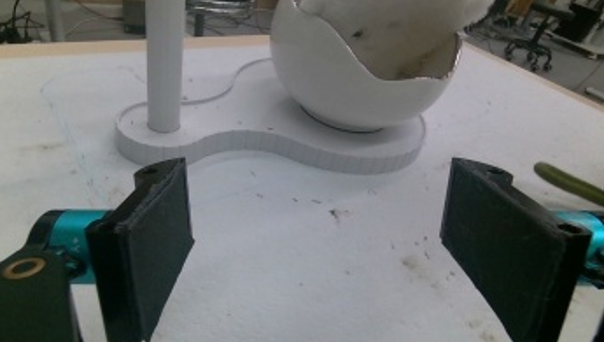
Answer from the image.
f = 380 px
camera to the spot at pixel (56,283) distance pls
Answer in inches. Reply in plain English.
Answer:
Roughly 2.2 inches.
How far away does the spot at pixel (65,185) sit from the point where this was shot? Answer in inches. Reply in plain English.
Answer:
The depth is 7.9 inches.
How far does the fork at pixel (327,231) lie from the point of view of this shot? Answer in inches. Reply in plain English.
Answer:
There isn't a fork in this view.
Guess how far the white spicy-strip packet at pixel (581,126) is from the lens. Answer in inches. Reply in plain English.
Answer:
This image doesn't seem to have a white spicy-strip packet in it.
